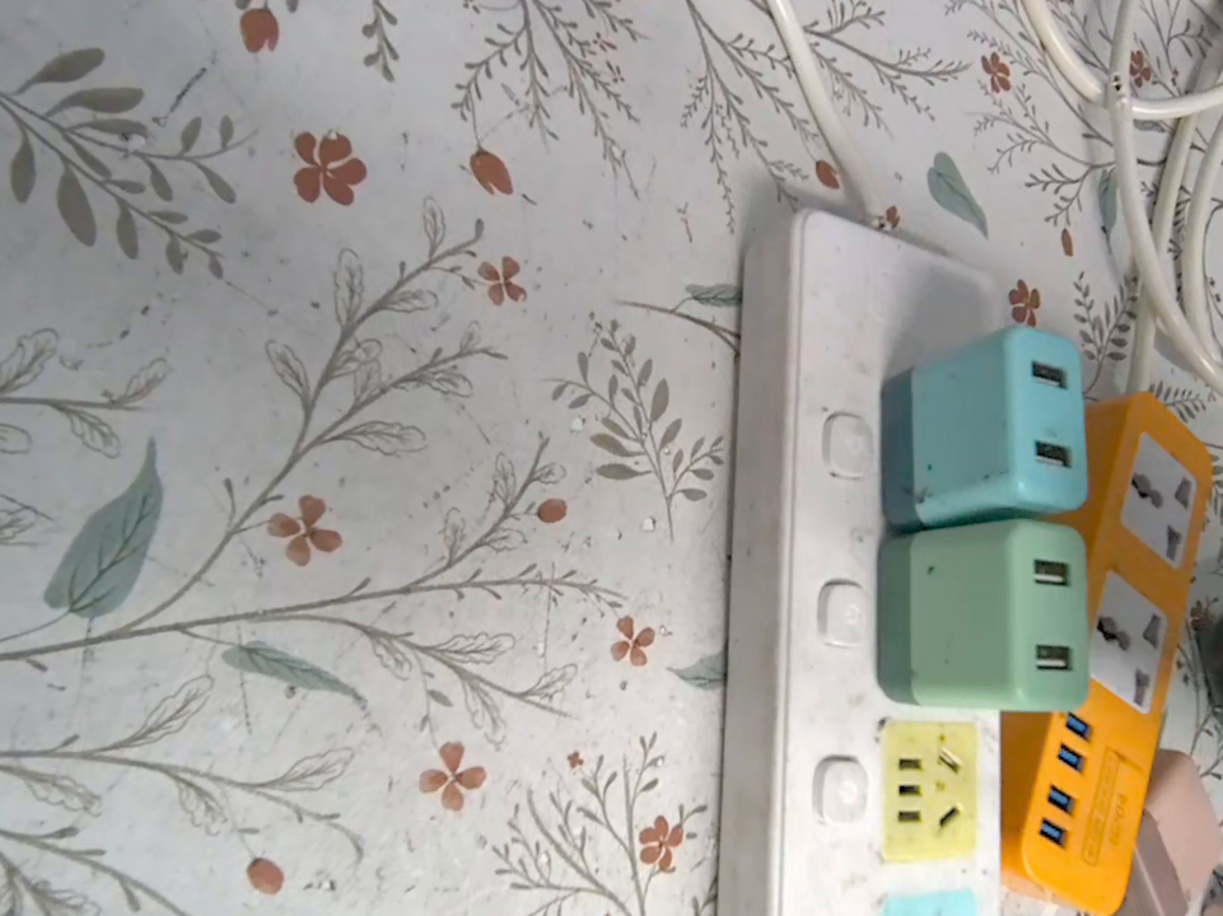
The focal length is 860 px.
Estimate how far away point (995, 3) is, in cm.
32.0
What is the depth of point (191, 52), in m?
0.188
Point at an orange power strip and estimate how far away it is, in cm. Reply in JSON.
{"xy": [1078, 760], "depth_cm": 26.5}
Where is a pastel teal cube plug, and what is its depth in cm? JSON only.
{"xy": [984, 596], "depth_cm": 19.5}
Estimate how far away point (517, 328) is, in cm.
21.9
